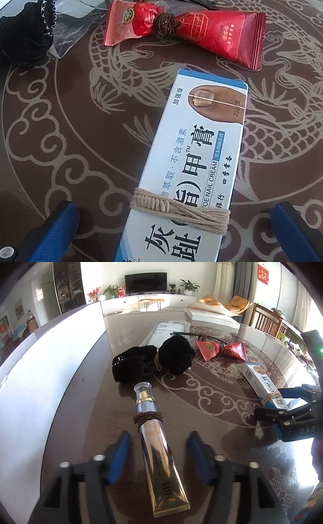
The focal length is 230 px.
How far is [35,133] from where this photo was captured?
15.0 centimetres

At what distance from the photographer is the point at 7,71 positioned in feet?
0.609

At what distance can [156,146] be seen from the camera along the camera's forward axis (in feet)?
0.365

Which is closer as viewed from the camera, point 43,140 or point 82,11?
point 43,140

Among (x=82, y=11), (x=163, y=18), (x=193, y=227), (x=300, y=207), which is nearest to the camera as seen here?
(x=193, y=227)

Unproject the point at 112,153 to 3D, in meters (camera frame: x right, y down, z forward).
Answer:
(-0.031, 0.014, 0.140)

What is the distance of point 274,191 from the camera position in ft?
0.398

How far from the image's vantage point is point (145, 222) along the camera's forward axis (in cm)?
9.5

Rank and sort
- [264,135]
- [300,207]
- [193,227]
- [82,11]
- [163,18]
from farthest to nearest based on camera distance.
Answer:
[82,11]
[163,18]
[264,135]
[300,207]
[193,227]

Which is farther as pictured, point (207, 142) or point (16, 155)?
point (16, 155)

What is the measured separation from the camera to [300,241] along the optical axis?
76 mm

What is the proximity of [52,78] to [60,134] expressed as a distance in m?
0.057

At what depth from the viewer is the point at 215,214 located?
0.094 meters

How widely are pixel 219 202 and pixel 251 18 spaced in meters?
0.139

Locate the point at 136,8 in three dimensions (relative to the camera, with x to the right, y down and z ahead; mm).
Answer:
(-21, -101, 167)

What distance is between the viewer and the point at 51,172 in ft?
0.447

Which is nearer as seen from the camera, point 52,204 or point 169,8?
point 52,204

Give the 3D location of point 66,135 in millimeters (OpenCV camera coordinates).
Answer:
(-66, 3, 148)

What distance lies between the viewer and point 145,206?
0.096m

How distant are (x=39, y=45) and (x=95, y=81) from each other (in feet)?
0.195

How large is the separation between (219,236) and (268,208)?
46 mm

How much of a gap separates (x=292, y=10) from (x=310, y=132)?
16.8 centimetres

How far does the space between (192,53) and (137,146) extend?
8.9 centimetres
